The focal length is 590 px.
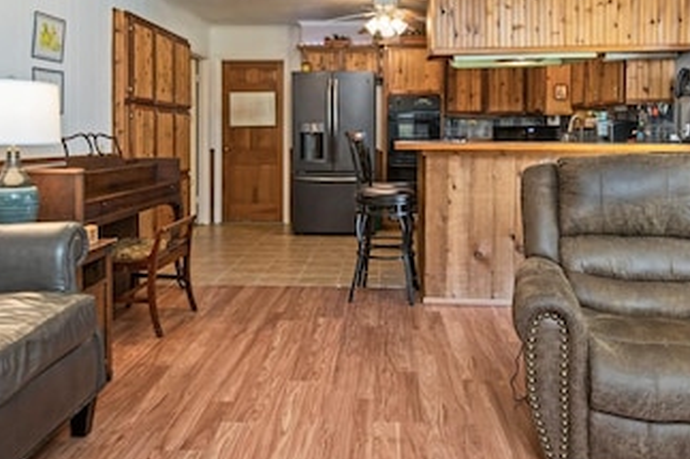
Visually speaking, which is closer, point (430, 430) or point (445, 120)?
point (430, 430)

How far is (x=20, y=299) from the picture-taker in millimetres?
2026

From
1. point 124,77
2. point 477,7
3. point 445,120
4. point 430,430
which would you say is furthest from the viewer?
point 445,120

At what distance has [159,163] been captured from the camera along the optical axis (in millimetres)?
4074

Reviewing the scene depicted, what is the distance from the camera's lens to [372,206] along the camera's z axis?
3.82m

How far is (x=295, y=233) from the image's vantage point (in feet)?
21.3

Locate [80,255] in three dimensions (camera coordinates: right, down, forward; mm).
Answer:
(-977, 80, 2231)

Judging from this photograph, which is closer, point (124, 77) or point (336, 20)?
point (124, 77)

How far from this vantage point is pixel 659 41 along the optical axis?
3.77m

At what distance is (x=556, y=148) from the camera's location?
143 inches

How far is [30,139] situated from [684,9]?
393 cm

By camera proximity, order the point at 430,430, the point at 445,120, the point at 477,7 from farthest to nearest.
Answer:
the point at 445,120 → the point at 477,7 → the point at 430,430

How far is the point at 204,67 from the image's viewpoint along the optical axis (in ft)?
23.0

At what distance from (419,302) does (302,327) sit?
89 centimetres

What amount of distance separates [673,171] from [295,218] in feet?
14.9

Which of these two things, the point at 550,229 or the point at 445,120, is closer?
the point at 550,229

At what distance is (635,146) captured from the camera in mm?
3593

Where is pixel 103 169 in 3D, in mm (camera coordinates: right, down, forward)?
(-1338, -349, 3283)

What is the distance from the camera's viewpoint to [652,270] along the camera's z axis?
90.4 inches

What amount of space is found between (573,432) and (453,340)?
1.30 metres

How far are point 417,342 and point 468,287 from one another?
85 cm

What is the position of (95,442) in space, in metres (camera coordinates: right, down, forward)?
(-0.88, 0.73, 2.23)

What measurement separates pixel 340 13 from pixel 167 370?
4.73 meters
